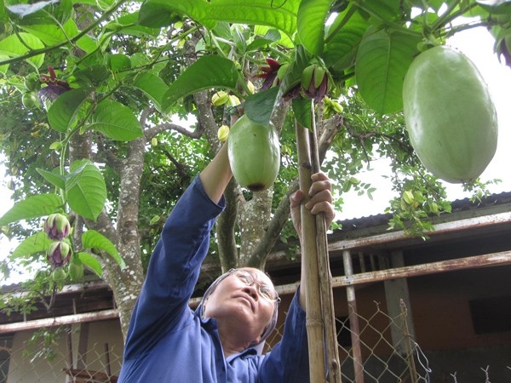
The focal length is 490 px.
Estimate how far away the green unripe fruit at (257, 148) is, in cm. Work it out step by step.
Edges: (246, 115), (246, 189)
Actual size ≈ 9.3 cm
Size in pixels = 189 − 115 = 74 px
Distance from the camera = focal length × actual size / size in pixels = 490 × 9.3 / 74 = 61.6 cm
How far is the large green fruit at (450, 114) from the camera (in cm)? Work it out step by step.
Edges: (430, 48), (470, 181)
Actual size ≈ 12.4 cm
Size in pixels = √((470 − 430)² + (181 − 48)²) = 139 px
Distance from the camera = focal length × actual size / size in pixels = 490 × 12.4 / 139 = 43.7 cm
